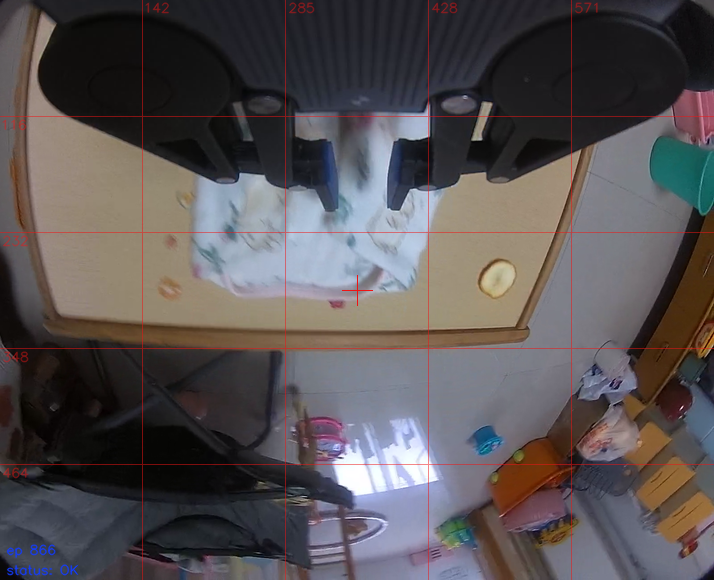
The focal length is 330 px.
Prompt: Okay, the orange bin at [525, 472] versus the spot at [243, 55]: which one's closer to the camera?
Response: In this photo, of the orange bin at [525, 472] and the spot at [243, 55], the one closer to the camera is the spot at [243, 55].

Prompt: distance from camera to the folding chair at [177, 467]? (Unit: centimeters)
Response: From the viewpoint of this photo, the folding chair at [177, 467] is 40.2 centimetres away.

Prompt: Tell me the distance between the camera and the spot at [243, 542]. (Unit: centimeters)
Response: The estimated depth of the spot at [243, 542] from the camera is 64.0 centimetres.

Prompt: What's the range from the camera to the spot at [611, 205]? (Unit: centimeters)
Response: The spot at [611, 205] appears at a camera distance of 88.4 centimetres.

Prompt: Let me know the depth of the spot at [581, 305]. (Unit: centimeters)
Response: Along the camera's viewing axis, the spot at [581, 305] is 110.3 centimetres out.

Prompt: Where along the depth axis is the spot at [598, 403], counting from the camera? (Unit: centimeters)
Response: From the viewpoint of this photo, the spot at [598, 403] is 135.3 centimetres away.

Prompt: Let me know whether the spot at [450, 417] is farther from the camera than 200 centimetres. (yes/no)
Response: No

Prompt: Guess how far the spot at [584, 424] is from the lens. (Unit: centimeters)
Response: Along the camera's viewing axis, the spot at [584, 424] is 139.1 centimetres out.

